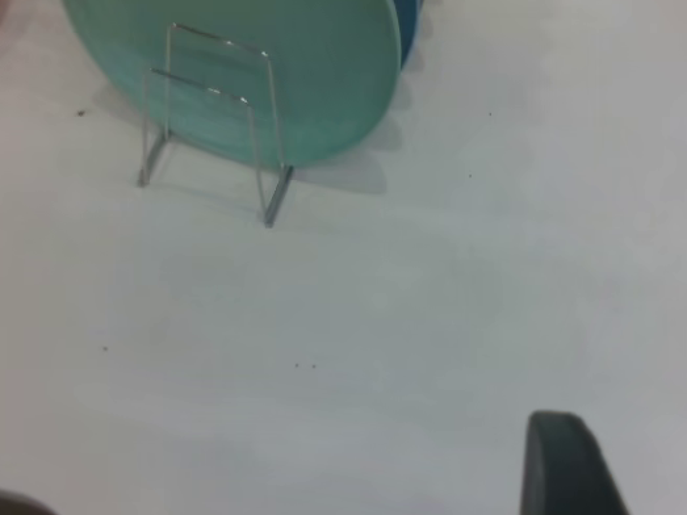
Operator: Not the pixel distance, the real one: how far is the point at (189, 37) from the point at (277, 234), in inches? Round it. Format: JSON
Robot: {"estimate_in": 5}
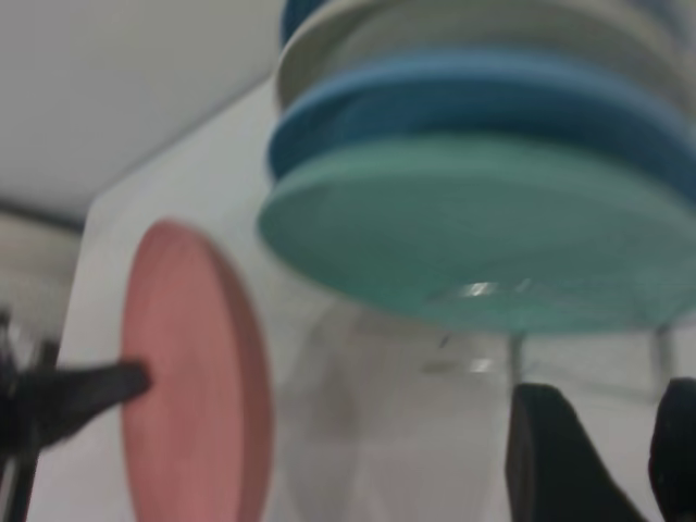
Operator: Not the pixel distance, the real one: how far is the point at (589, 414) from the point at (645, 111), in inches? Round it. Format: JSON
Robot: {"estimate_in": 7}
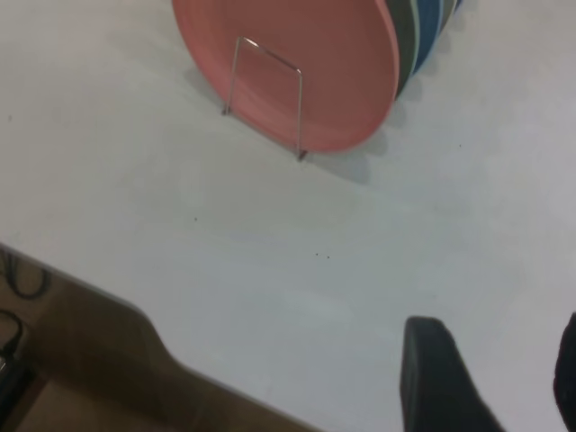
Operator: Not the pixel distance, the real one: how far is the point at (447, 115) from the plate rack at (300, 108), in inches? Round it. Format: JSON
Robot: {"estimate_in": 6}
